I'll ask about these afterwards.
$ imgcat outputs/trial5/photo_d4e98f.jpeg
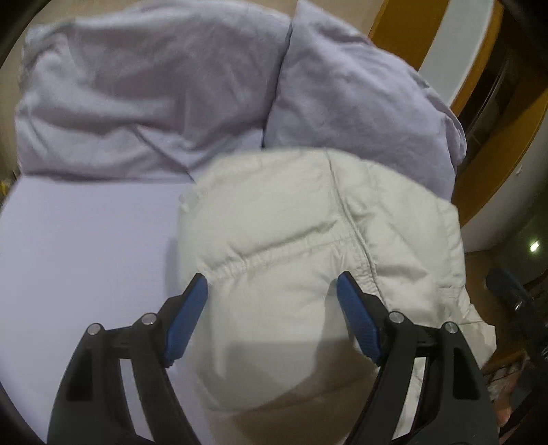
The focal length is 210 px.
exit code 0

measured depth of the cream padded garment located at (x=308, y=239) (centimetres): 13.2
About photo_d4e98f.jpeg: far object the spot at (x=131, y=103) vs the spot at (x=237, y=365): spot at (x=131, y=103)
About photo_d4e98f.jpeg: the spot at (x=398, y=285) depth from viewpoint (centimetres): 11.4
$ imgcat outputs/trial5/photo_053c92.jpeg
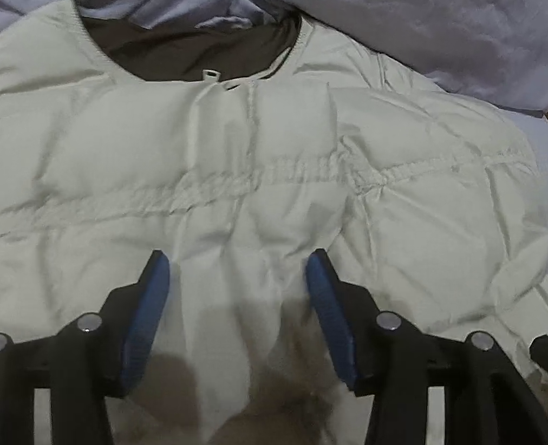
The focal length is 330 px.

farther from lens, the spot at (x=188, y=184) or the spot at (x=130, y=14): spot at (x=130, y=14)
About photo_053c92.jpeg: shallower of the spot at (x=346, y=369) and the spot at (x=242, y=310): spot at (x=346, y=369)
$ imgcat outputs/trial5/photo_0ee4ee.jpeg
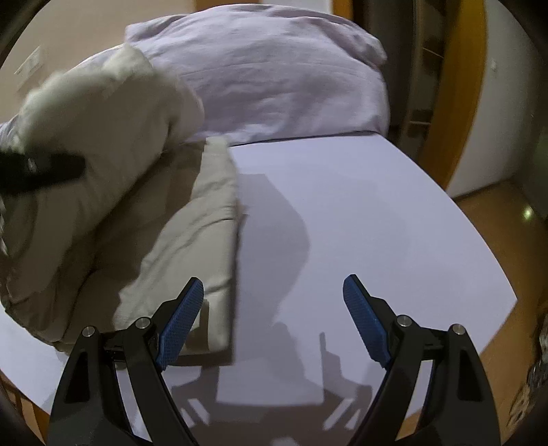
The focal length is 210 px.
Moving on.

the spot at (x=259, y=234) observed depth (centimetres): 24.0
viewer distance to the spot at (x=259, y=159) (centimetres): 35.7
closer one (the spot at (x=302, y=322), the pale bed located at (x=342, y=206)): spot at (x=302, y=322)
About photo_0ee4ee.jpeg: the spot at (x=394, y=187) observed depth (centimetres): 28.9
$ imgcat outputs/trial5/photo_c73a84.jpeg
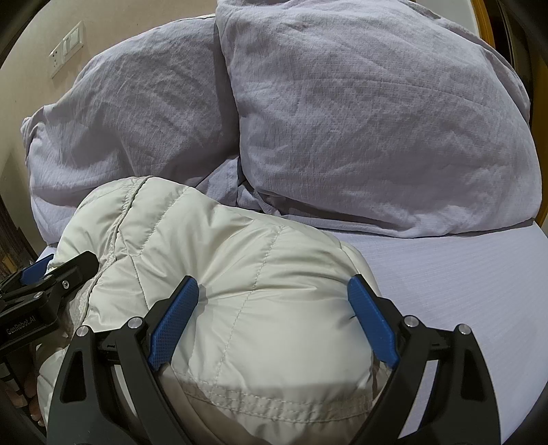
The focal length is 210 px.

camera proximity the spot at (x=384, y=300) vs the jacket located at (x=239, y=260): spot at (x=384, y=300)
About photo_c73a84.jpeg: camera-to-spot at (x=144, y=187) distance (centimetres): 14.8
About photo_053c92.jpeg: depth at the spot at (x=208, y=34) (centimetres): 22.8
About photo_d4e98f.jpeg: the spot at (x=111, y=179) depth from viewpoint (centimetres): 29.9
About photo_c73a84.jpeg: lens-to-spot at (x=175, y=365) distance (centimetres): 7.3
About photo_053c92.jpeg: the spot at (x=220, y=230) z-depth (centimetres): 13.6
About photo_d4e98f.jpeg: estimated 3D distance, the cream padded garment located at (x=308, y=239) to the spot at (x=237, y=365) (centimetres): 8.7
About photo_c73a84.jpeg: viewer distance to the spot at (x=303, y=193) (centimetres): 22.8
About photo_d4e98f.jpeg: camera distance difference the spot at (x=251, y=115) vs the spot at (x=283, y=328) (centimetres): 24.1
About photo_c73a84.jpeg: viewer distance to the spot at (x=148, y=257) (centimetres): 11.5
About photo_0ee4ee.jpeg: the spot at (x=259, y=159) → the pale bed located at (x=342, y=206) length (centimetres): 17.2
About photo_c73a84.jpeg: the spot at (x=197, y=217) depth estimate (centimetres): 13.6
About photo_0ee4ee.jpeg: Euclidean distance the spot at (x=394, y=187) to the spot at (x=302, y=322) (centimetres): 24.9
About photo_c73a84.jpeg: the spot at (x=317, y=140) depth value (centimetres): 18.9
